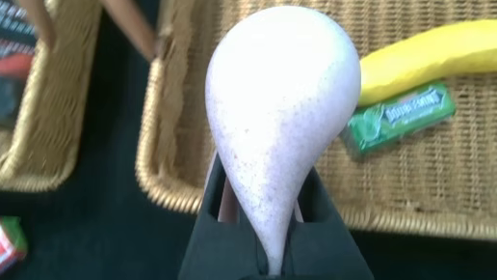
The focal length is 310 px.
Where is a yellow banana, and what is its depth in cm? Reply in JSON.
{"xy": [448, 52], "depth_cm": 22.2}
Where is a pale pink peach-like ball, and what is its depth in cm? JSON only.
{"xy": [278, 105], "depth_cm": 7.7}
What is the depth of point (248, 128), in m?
0.079
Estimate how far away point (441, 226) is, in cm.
17.7
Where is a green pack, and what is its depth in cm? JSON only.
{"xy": [400, 114], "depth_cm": 23.2}
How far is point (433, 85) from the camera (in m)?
0.232
